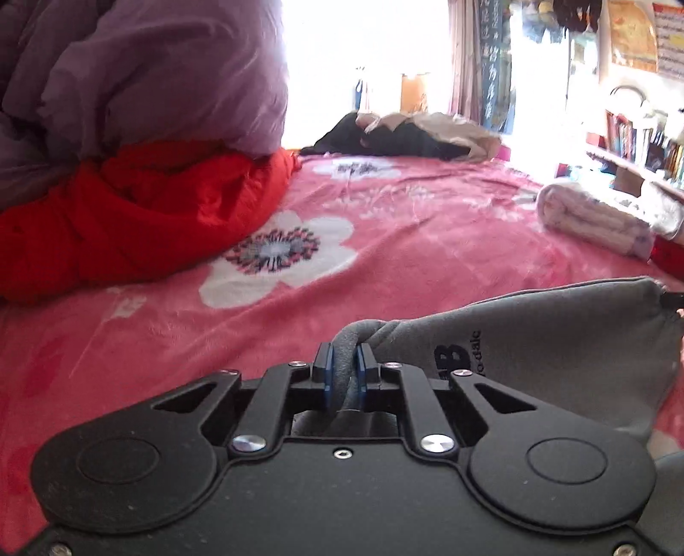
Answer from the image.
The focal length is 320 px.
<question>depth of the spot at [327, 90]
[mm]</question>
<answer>~2901 mm</answer>
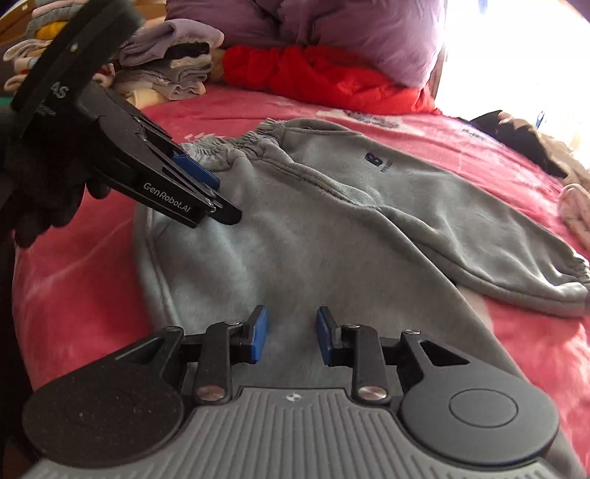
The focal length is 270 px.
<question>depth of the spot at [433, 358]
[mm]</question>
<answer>~74 mm</answer>
